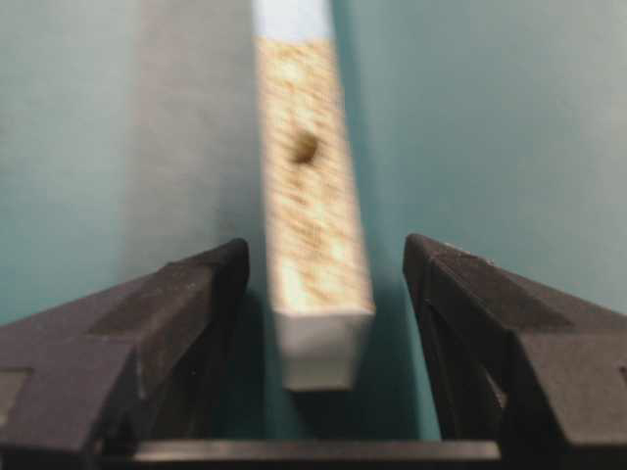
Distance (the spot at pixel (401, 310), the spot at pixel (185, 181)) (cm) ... 8.2
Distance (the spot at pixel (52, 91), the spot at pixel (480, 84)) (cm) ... 15.4
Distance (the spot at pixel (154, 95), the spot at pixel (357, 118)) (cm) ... 7.4
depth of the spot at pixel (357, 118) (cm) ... 21.9
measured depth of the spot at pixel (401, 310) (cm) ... 19.1
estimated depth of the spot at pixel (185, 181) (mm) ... 209
